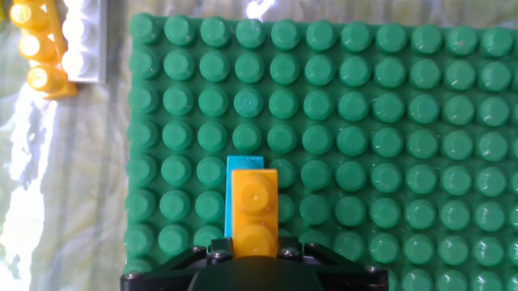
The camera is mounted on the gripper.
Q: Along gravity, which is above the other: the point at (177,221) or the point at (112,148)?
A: The point at (177,221) is higher.
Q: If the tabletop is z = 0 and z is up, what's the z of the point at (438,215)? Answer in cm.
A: It's 6.3 cm up.
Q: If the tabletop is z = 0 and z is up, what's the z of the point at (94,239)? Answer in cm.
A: It's 0.0 cm up.
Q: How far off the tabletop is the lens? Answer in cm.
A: It's 39.0 cm up.
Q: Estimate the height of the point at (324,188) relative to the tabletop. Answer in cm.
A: It's 6.1 cm up.
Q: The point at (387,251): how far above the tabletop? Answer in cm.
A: It's 6.8 cm up.
